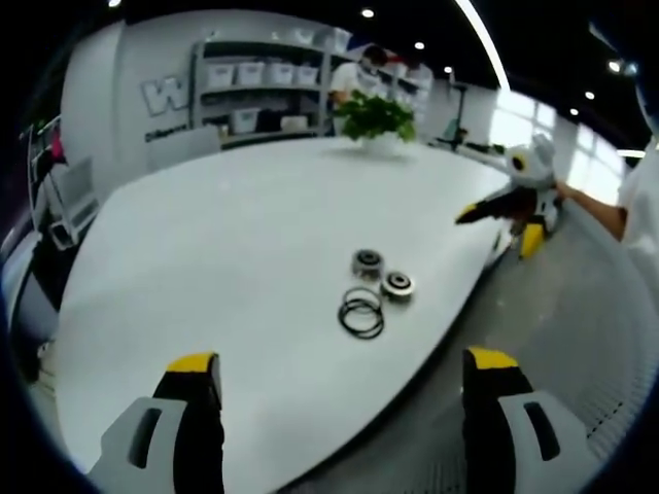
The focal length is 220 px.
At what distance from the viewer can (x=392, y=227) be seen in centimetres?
38.8

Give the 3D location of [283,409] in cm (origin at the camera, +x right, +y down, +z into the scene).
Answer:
(-4.3, 12.8, 14.4)

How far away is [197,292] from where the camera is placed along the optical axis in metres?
0.23

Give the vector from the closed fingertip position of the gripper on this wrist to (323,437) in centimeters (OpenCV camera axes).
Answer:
(-1.3, 8.6, 1.1)

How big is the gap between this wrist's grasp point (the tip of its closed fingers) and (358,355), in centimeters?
8.7

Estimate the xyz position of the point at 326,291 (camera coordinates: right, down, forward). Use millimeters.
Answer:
(-11, 45, 255)

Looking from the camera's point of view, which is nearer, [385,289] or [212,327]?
[212,327]

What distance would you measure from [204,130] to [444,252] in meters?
1.32

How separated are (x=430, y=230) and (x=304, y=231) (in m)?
0.24

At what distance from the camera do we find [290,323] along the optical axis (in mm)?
215

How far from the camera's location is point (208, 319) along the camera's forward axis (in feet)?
0.67

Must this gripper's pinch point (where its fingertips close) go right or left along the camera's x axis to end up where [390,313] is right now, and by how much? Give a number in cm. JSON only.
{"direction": "right", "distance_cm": 5.8}

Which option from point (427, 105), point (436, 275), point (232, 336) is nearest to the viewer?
point (232, 336)

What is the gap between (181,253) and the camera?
0.29m

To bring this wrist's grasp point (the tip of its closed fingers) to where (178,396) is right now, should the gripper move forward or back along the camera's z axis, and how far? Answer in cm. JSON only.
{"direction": "back", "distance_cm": 5.8}

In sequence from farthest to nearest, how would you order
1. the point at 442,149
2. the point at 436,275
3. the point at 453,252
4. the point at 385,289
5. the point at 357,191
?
the point at 442,149 → the point at 357,191 → the point at 453,252 → the point at 436,275 → the point at 385,289

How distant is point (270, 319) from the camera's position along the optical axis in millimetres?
217

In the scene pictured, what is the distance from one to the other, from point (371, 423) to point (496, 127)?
516.5 cm

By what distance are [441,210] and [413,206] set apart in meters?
0.08

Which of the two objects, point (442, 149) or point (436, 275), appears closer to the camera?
point (436, 275)

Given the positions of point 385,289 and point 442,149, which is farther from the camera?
point 442,149

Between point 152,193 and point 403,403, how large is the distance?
2.659 feet

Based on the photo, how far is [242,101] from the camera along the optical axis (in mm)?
1947

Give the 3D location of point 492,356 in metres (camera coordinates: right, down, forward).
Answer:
(0.076, 0.050, 0.077)

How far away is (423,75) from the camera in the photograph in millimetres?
2879

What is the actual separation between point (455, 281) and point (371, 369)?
18.5cm

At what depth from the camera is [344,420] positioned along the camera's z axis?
0.460ft
